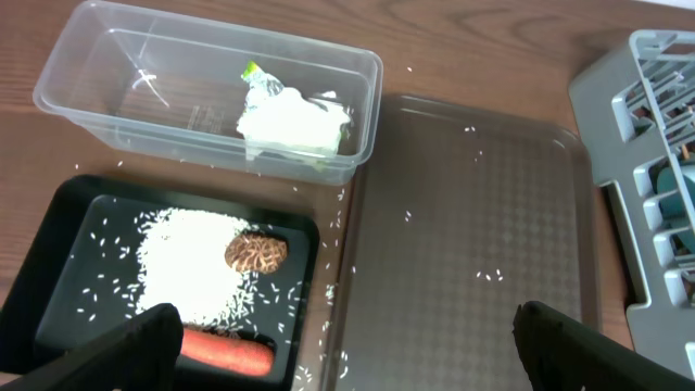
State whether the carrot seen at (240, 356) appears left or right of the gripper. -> Left.
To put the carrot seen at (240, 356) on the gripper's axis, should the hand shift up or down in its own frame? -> Down.
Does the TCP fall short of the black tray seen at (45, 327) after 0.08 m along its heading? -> Yep.
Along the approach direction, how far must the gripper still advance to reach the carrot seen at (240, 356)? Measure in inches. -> 6.3 in.
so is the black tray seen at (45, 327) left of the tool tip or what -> Yep.
